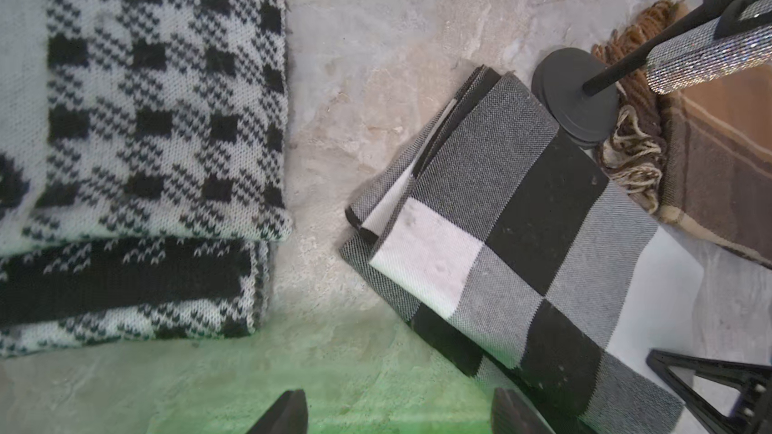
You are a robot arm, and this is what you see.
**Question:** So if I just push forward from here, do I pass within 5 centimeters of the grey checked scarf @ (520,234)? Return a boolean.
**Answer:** false

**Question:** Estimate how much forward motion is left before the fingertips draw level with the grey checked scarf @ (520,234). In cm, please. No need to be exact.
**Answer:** I'd say 18 centimeters.

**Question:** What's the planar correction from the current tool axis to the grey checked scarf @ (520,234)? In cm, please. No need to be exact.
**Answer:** Go 10 centimeters to the right and 5 centimeters down.

